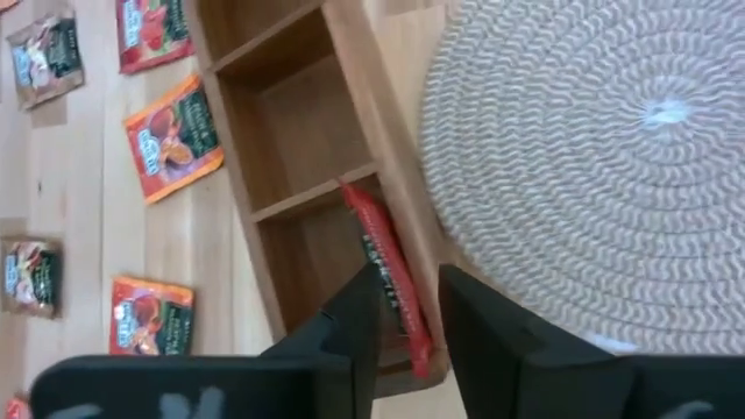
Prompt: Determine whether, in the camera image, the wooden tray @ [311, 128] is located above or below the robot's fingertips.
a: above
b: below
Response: a

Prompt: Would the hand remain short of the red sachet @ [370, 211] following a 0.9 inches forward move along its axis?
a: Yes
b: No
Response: a

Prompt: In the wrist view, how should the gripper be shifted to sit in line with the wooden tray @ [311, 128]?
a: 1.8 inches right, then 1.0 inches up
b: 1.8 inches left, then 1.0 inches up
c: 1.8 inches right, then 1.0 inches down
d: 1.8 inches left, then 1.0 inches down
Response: b

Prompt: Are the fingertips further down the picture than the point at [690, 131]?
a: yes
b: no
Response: a

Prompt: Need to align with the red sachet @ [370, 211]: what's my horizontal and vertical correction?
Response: 0.5 inches left, then 0.1 inches up.

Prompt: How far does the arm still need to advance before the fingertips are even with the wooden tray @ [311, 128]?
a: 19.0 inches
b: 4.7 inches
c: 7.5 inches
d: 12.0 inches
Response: b

